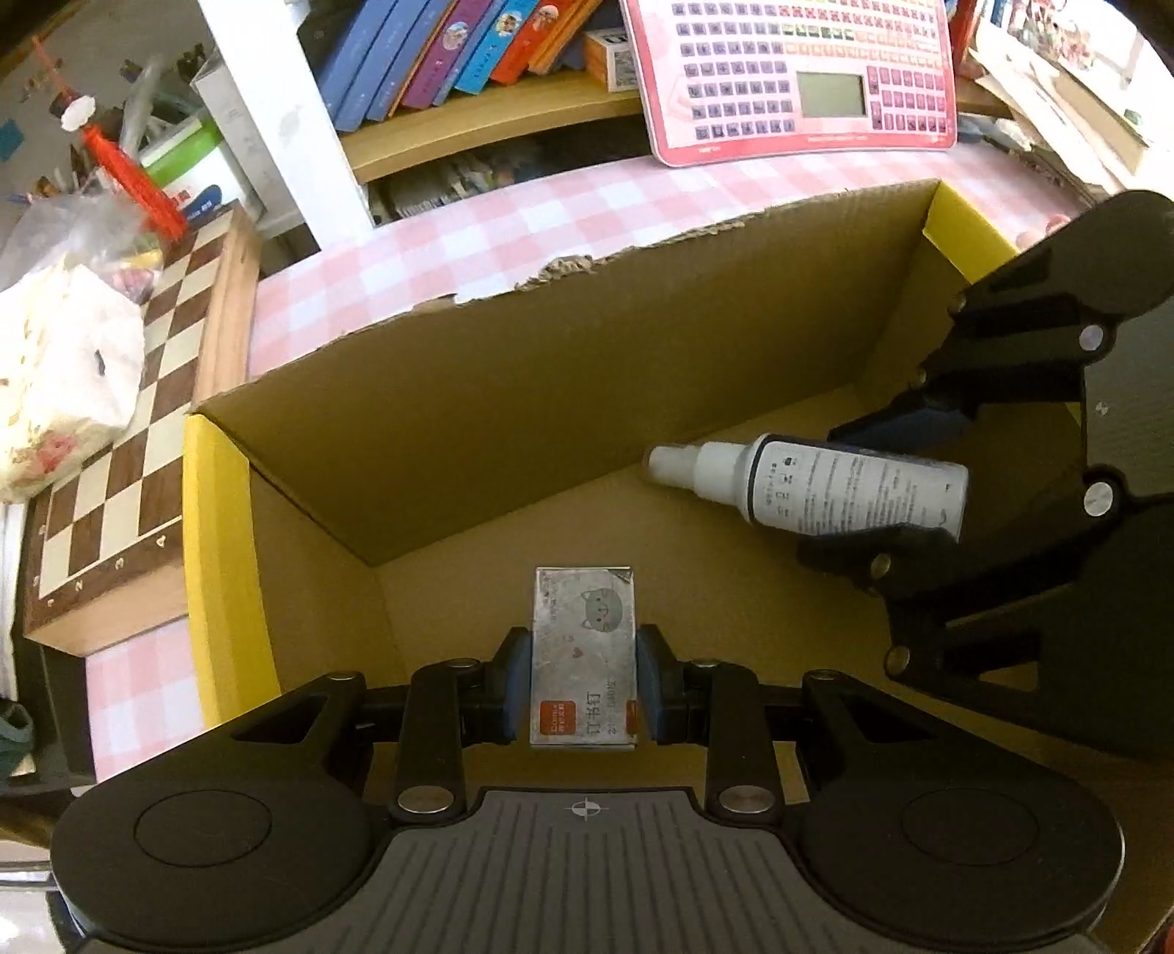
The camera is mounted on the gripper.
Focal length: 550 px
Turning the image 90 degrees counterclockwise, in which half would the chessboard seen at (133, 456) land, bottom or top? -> bottom
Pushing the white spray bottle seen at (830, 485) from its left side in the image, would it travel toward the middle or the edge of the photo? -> the edge
